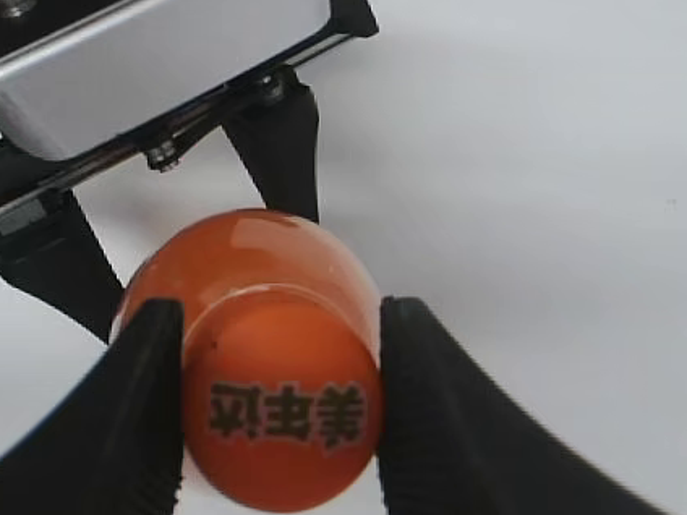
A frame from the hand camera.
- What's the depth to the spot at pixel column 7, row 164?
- 8.3 in
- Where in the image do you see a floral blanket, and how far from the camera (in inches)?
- floral blanket not visible
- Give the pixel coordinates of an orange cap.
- column 284, row 407
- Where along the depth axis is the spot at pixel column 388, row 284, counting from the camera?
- 14.8 in
